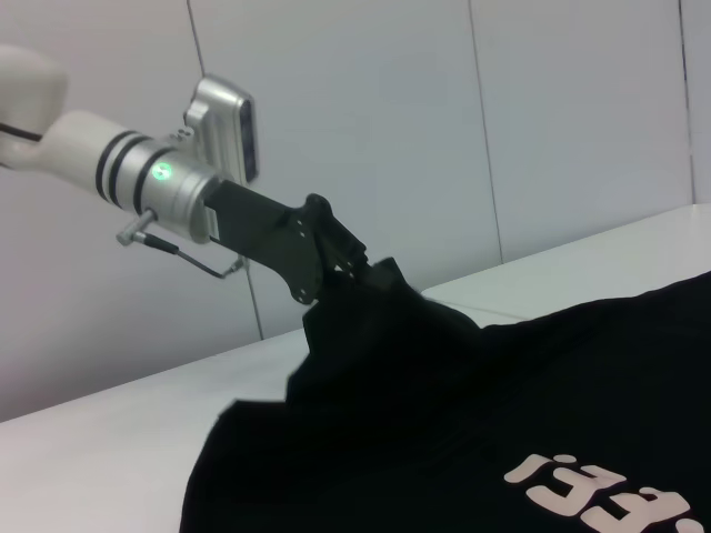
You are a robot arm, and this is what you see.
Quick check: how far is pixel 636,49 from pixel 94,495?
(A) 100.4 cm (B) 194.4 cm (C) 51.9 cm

(A)

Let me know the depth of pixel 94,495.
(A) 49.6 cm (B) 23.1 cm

(A)

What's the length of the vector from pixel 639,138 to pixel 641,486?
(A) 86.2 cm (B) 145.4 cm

(A)

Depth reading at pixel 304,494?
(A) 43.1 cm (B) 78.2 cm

(A)

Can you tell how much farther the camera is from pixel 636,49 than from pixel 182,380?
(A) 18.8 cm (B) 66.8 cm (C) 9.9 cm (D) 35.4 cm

(D)

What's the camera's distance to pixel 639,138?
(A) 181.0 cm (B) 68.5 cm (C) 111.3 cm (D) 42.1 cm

(C)

